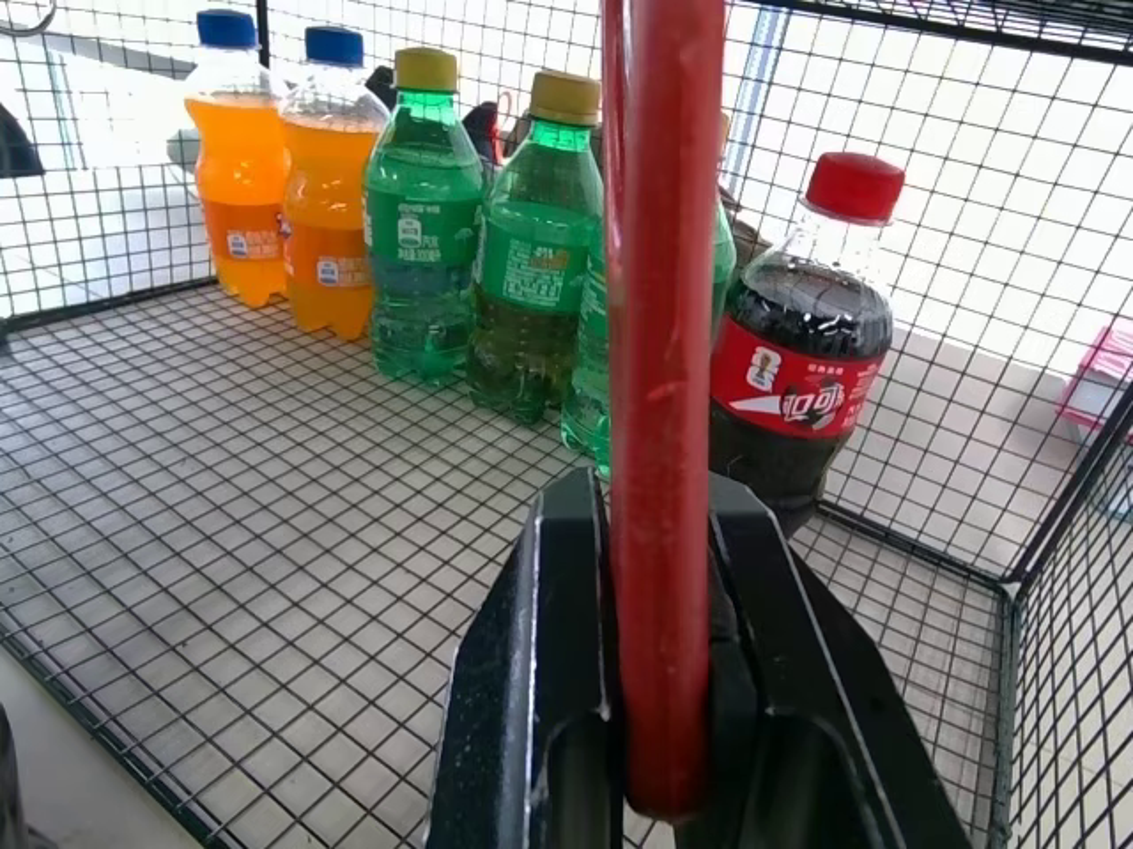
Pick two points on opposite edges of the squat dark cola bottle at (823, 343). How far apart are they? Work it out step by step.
Actual size ≈ 5.9 cm
Edge pixels: (726, 301), (879, 368)
Size in the image = √((879 - 726)² + (368 - 301)²) = 167 px
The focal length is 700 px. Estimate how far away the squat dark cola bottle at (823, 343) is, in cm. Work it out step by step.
Depth = focal length × actual size / size in the image = 700 × 5.9 / 167 = 24.7 cm
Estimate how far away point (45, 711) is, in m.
0.20
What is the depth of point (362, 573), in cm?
25.7
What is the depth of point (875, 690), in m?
0.06
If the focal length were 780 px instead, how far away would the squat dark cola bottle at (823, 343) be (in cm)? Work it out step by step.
Depth = focal length × actual size / size in the image = 780 × 5.9 / 167 = 27.6 cm
